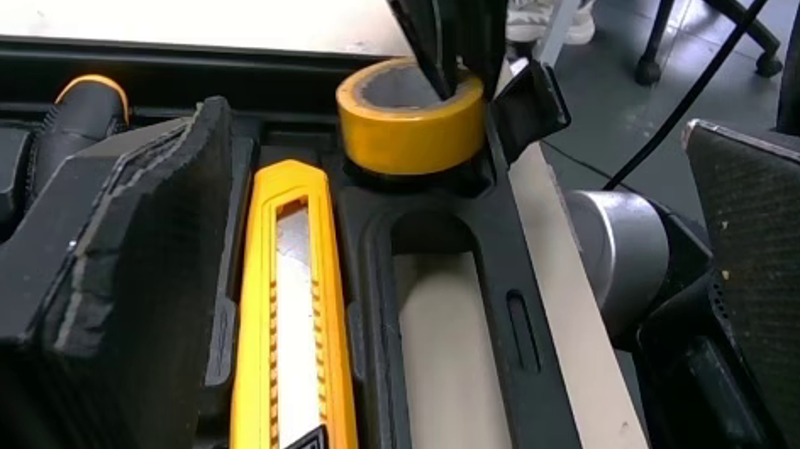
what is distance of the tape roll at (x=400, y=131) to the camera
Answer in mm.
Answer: 202 mm, roughly.
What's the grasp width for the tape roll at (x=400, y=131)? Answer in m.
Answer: roughly 0.04 m
